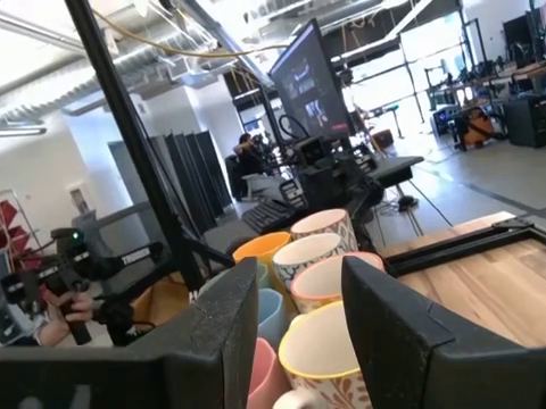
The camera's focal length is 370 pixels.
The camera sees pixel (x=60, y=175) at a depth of 488 cm.
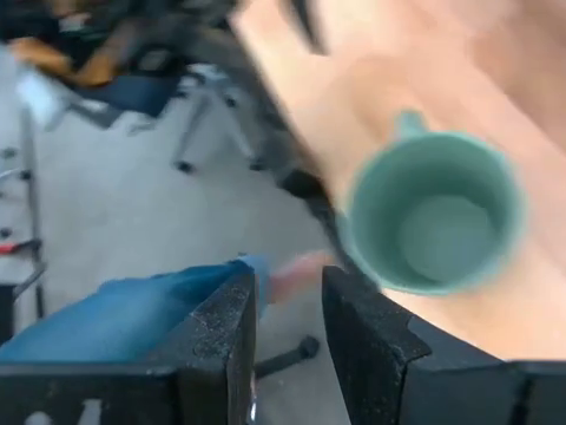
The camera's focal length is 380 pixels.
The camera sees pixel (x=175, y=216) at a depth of 152 cm.
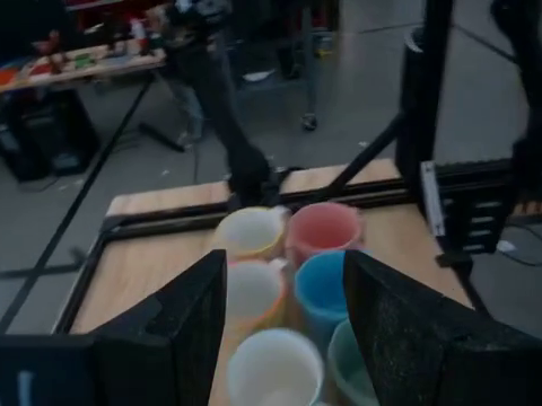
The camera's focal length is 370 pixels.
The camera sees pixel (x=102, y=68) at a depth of 311 cm.
